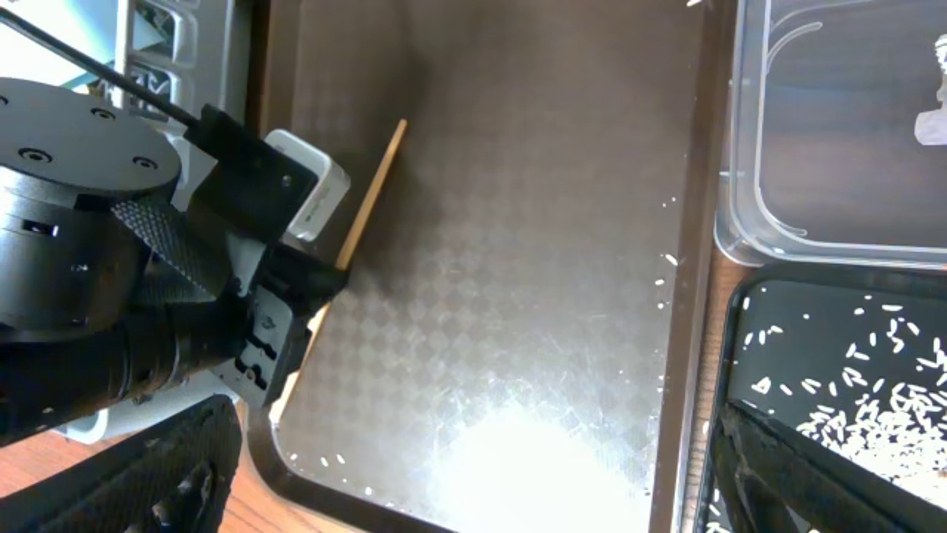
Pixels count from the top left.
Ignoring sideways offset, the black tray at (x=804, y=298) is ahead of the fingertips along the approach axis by 13.0 centimeters.
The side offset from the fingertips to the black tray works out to 16.0 centimeters to the right.
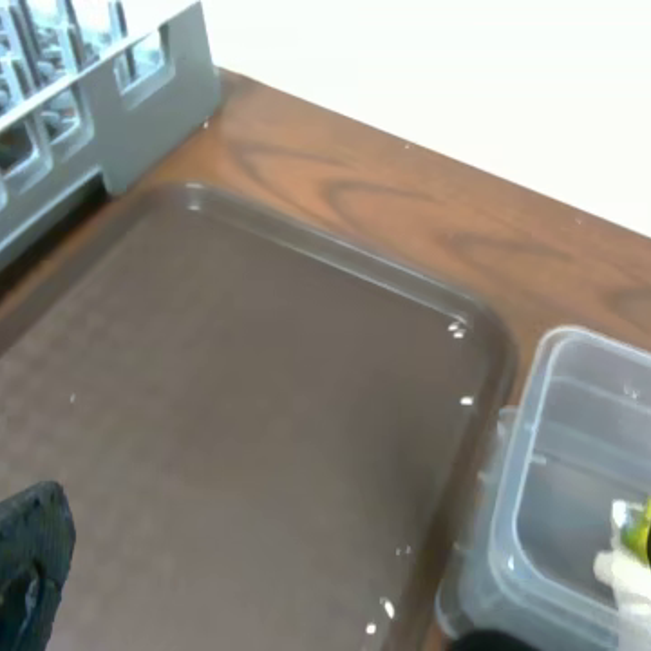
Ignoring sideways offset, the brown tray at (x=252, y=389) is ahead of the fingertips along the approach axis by 24.0 centimeters.
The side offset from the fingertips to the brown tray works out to 6.3 centimeters to the left.
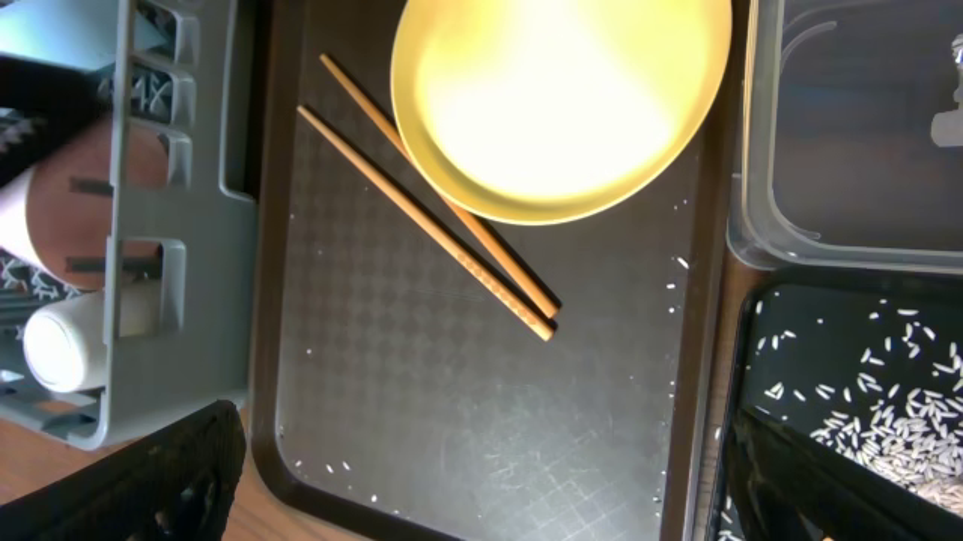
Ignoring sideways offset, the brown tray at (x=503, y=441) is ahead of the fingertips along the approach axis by 15.1 centimeters.
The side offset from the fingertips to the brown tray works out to 1.5 centimeters to the right.
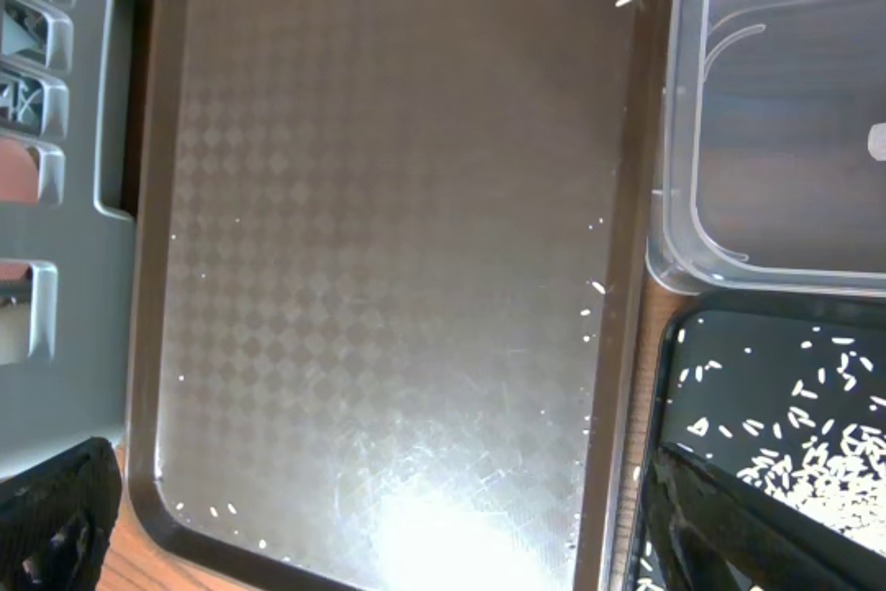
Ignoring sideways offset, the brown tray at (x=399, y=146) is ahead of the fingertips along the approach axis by 22.6 centimeters.
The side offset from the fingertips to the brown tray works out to 1.2 centimeters to the right.
